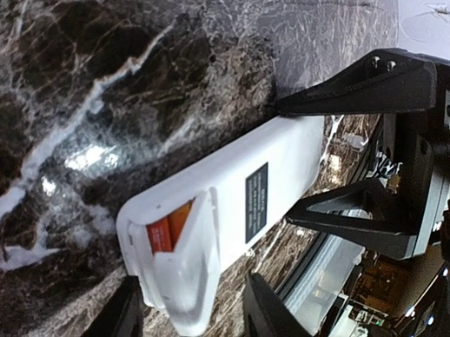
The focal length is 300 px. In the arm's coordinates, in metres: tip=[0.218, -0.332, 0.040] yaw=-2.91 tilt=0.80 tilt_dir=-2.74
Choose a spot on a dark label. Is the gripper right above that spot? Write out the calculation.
Dark label: pixel (257, 182)
Where the gripper would land: (194, 287)
Gap right in the picture ≈ 0.044 m
Gap up in the picture ≈ 0.022 m
Picture right, in the arm's axes = (cos(yaw), sin(yaw)) = (cos(-2.91), sin(-2.91)) = (-0.973, -0.230)
Picture up, in the arm's axes = (-sin(yaw), cos(yaw)) = (0.230, -0.973)
Move = gap right × picture right + gap up × picture up = 0.044 × (-0.973, -0.230) + 0.022 × (0.230, -0.973) = (-0.038, -0.032) m
Target = tip + move = (0.218, -0.332) + (-0.038, -0.032) = (0.180, -0.364) m
Length of the move = √((-0.038)² + (-0.032)²) = 0.050 m
Lined up (within 0.02 m)? 0.050 ≥ 0.02, so no
